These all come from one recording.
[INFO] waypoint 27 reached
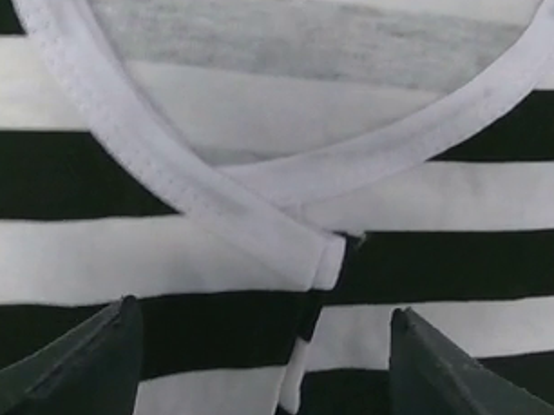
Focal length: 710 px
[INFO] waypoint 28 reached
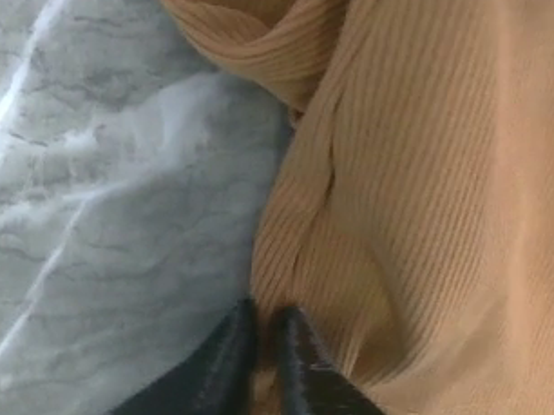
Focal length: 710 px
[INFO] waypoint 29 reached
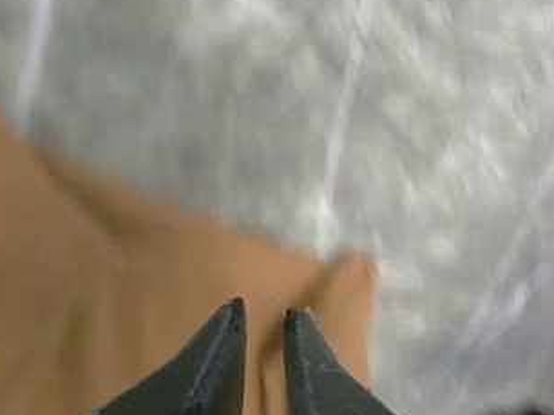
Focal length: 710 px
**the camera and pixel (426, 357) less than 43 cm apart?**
yep

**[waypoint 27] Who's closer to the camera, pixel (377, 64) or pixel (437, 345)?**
pixel (437, 345)

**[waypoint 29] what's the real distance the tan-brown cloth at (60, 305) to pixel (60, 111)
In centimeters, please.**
5.2 cm

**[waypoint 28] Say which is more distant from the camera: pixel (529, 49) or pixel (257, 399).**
pixel (257, 399)

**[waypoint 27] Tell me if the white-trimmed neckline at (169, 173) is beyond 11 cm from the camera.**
yep

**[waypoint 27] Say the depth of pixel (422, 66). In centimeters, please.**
18.4 cm

